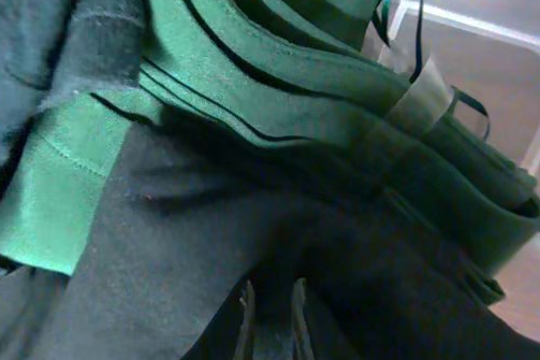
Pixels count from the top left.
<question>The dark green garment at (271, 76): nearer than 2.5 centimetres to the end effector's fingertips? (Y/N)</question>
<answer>N</answer>
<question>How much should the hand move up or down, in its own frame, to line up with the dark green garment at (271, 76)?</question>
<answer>5.7 centimetres up</answer>
